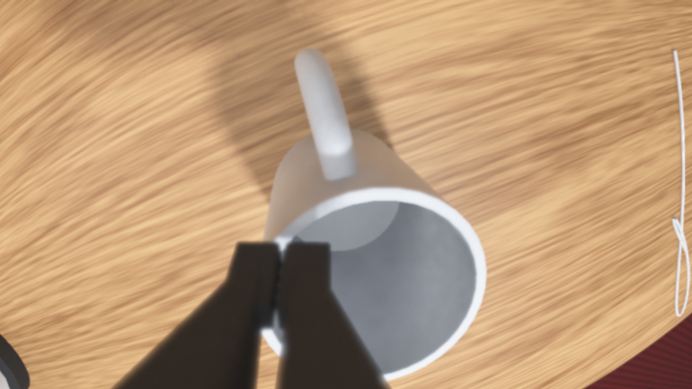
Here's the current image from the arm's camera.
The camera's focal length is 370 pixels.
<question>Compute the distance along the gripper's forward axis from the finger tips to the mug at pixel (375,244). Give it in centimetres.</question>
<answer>8.3 centimetres.</answer>
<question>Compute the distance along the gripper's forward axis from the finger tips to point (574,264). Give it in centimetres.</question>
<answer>9.8 centimetres.</answer>
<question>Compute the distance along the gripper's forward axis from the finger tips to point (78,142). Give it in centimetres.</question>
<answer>9.2 centimetres.</answer>
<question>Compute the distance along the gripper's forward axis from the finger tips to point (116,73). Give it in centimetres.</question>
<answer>10.0 centimetres.</answer>
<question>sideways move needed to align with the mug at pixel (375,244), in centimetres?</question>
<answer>3.4 centimetres to the right.</answer>
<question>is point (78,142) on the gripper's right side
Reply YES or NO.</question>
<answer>NO.</answer>
